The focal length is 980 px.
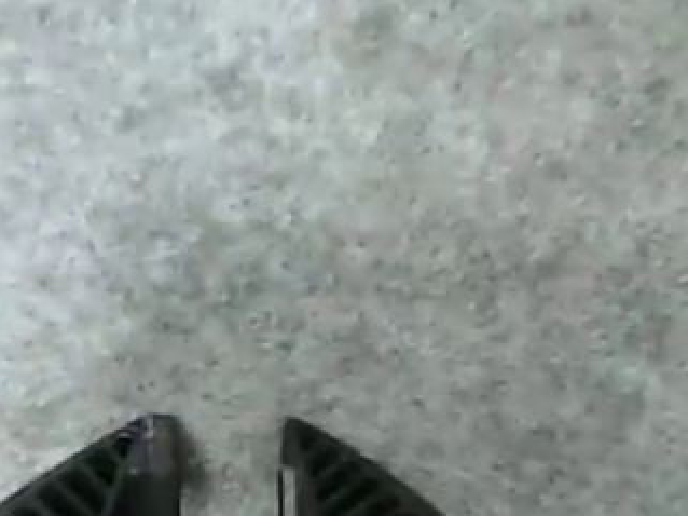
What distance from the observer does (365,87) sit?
111 mm

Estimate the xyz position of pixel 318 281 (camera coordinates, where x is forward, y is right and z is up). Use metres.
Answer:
(0.116, -0.003, -0.003)

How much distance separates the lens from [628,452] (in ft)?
0.424

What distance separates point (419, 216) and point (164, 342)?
0.109 feet

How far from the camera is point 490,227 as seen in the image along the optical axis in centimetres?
11.8

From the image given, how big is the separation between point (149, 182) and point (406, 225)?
3.0 cm

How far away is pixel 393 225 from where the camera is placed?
116 mm

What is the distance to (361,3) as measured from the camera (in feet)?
0.355

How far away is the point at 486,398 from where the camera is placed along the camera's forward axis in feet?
0.406

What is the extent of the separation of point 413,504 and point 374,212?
3.3cm

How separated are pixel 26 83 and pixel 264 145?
2.7 cm

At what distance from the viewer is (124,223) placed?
0.110 m

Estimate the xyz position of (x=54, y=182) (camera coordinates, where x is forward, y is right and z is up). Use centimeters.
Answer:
(10.8, -3.2, 0.9)

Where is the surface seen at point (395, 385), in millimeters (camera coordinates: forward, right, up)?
(121, 6, -16)

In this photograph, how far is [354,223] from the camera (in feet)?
0.377

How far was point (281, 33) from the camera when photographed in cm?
10.8

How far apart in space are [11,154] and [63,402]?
0.100ft

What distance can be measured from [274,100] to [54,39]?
0.98 inches
